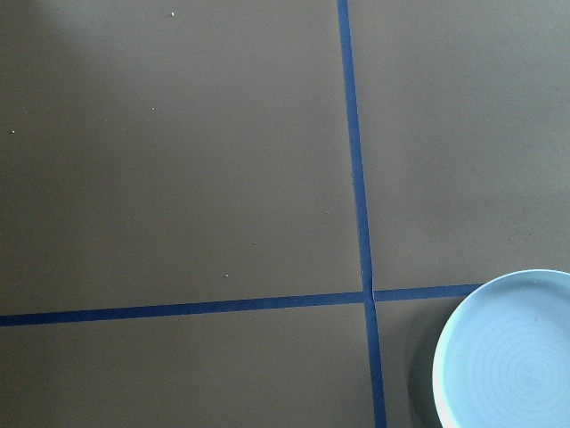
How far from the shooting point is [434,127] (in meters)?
0.404

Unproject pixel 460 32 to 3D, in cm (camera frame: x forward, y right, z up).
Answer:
(41.2, 17.3, 18.6)

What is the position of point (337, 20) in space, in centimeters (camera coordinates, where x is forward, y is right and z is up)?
(42.0, 5.3, 20.1)

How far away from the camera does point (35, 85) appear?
1.406 ft

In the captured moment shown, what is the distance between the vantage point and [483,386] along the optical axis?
0.371 meters

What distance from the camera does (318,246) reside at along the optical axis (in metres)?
0.397

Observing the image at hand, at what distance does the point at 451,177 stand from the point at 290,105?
0.169m

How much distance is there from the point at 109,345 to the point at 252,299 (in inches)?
5.60

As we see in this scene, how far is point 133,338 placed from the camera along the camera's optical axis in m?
0.396

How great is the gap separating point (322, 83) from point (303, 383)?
0.942 feet

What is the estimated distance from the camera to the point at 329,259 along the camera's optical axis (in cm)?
39.5

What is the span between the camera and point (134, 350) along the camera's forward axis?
1.295ft

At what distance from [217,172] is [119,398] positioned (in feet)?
0.758

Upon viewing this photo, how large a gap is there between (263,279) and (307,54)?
0.226 meters

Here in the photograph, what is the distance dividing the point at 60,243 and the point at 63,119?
126 millimetres

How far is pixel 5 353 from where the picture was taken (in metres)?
0.400

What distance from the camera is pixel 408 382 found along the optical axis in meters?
0.379

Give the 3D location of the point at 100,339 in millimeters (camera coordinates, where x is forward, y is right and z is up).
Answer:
(398, -175, -112)
